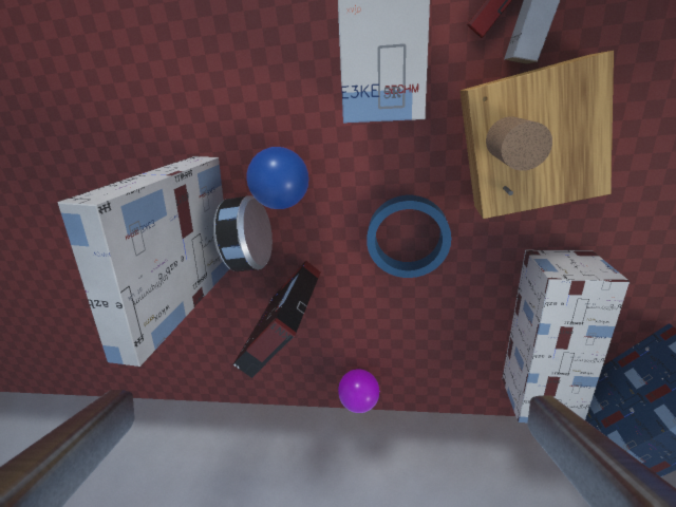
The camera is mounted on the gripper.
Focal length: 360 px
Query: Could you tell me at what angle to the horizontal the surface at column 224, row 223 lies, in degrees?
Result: 37
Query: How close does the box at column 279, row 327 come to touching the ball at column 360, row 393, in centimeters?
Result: 12.4
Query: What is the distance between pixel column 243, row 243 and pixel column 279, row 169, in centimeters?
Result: 8.5
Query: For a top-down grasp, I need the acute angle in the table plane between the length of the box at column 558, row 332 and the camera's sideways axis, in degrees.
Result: 87
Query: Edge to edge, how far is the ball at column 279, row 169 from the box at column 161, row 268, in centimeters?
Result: 4.9
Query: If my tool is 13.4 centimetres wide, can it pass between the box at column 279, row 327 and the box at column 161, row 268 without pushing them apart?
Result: No.
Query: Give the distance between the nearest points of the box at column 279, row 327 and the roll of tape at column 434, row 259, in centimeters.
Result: 7.5
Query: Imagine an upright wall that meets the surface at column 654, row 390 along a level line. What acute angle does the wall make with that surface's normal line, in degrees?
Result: 90
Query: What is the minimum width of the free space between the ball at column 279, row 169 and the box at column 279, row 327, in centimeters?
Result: 8.1
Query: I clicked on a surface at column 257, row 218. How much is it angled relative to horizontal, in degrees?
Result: 90
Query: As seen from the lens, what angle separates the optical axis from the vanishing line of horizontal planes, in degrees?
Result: 64
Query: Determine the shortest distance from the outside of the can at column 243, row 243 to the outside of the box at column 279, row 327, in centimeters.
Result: 3.7
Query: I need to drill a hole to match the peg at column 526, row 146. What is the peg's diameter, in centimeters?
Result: 3.8
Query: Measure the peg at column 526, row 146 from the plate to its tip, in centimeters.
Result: 5.5
